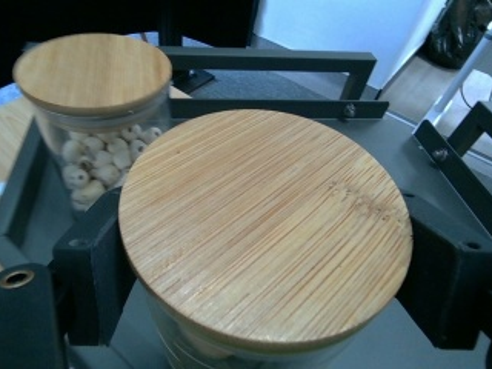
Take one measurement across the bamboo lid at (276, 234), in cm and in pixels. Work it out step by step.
Actual size ≈ 5.4 cm
Endpoints: (124, 247), (409, 223)
Apparent size = sqrt((409 - 124)^2 + (247 - 223)^2) = 286 px
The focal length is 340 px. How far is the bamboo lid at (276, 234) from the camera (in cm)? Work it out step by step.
Distance = focal length * actual size / apparent size = 340 * 5.4 / 286 = 6.4 cm
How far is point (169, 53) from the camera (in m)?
0.231
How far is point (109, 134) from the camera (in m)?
0.144
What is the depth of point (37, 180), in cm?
20.2
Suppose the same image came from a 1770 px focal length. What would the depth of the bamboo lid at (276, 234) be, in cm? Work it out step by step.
Distance = focal length * actual size / apparent size = 1770 * 5.4 / 286 = 33.4 cm
